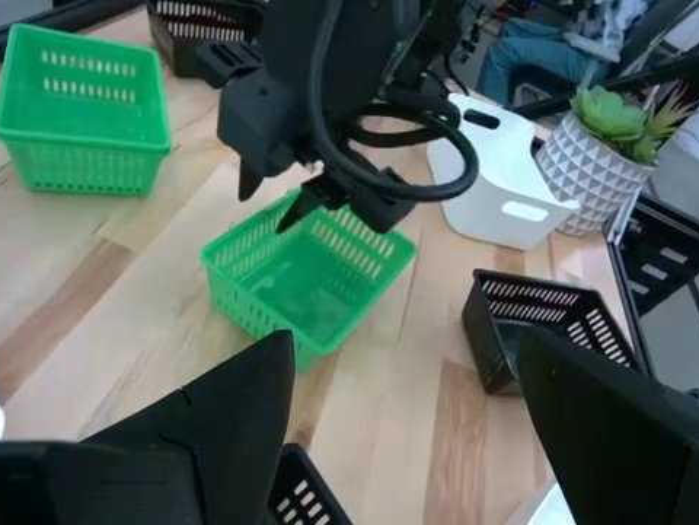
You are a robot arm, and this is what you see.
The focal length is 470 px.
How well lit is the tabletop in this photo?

The tabletop is brightly and fairly evenly lit.

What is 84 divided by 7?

84 divided by 7 is 12.

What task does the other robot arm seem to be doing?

It seems to be reaching for or handling a basket on the table.

Which is nearer in depth, the spot at (465, 500) or the black basket at pixel (306, 489)?

the black basket at pixel (306, 489)

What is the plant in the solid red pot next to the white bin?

The pot isn't solid red; it is white and grey with a triangle pattern, and it holds succulent-like plants.

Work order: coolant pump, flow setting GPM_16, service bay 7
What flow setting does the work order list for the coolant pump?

GPM_16

Could you estimate how far the spot at (287, 110) is from the camera?

approximately 0.254 m

